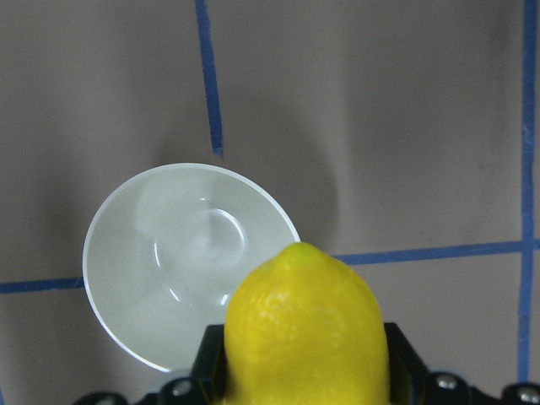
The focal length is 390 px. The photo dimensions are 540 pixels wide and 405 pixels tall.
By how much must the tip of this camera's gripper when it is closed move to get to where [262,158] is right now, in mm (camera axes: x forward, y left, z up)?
(156, 19, 95)

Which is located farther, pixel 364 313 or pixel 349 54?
pixel 349 54

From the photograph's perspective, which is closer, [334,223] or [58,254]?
[334,223]

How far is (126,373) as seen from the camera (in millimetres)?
365

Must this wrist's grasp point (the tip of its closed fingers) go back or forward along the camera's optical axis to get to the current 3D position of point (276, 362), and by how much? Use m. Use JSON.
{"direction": "back", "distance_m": 0.034}

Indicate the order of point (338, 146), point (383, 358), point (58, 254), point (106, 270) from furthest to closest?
1. point (58, 254)
2. point (338, 146)
3. point (106, 270)
4. point (383, 358)

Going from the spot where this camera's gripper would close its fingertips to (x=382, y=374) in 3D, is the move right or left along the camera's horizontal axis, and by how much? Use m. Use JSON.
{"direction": "right", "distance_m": 0.026}

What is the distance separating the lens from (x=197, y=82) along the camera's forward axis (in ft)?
1.002

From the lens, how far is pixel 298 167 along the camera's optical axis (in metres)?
0.316

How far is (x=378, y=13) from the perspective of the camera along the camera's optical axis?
0.290 metres

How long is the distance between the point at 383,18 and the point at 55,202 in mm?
305

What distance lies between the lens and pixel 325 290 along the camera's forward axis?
0.135 metres

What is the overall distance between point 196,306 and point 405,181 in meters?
0.206

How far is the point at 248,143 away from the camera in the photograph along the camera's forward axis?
31.4cm

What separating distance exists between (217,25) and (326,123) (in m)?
0.112

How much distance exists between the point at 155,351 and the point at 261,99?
0.215 metres

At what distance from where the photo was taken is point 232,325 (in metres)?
0.141

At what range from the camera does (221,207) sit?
321 millimetres

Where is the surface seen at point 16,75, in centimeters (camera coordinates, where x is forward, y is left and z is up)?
(31.3, 20.4, 10.3)

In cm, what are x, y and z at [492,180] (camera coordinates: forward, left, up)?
(31.2, -17.6, 1.8)

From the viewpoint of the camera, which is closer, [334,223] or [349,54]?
[349,54]

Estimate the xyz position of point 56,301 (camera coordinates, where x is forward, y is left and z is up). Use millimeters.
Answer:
(354, 194, -88)

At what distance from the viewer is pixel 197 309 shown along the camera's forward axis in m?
0.342

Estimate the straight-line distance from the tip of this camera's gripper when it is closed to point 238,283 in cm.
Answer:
17.8

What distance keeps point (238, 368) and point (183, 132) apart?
0.223 meters

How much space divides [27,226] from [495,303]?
0.411 m

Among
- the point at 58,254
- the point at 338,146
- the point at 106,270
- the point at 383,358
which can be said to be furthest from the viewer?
the point at 58,254
